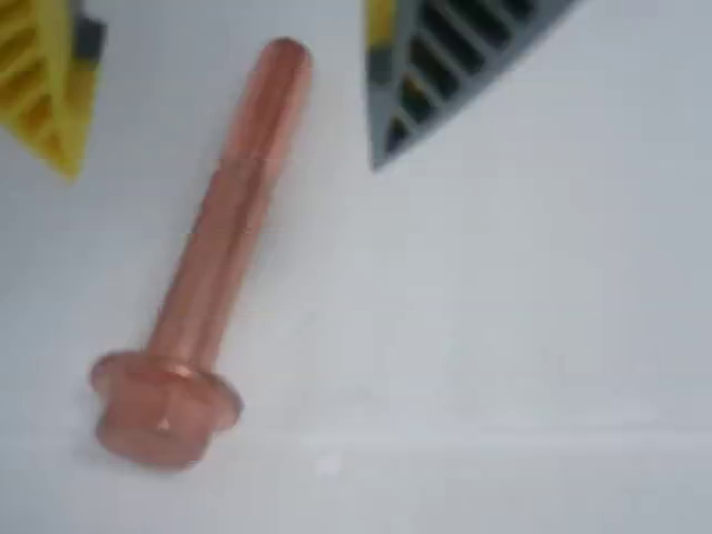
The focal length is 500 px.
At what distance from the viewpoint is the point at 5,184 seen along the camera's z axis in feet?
0.492

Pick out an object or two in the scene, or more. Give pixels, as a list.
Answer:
- copper bolt (213, 289)
